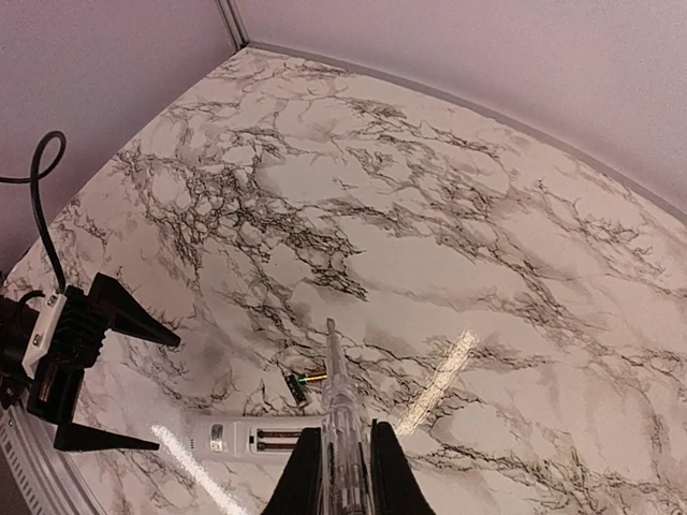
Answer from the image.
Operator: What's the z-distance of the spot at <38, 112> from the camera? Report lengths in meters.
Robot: 0.476 m
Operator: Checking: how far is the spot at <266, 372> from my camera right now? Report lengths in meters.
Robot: 0.351 m
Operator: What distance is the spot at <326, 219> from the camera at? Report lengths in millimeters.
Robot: 430 mm
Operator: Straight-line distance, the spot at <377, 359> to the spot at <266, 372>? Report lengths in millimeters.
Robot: 110 mm
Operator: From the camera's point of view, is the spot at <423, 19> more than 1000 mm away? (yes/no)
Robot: no
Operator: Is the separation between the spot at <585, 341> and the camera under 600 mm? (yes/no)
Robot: yes
